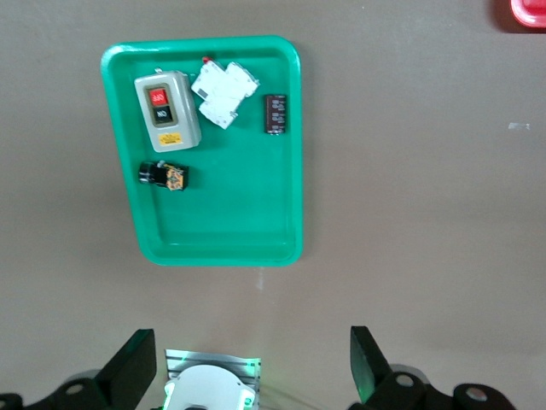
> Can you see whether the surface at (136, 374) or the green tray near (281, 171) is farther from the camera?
green tray near (281, 171)
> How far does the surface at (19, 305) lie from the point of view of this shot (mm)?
637
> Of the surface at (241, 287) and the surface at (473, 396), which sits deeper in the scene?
surface at (241, 287)
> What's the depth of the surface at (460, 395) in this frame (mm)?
95
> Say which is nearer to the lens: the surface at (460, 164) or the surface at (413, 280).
surface at (460, 164)
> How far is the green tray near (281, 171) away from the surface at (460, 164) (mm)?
259
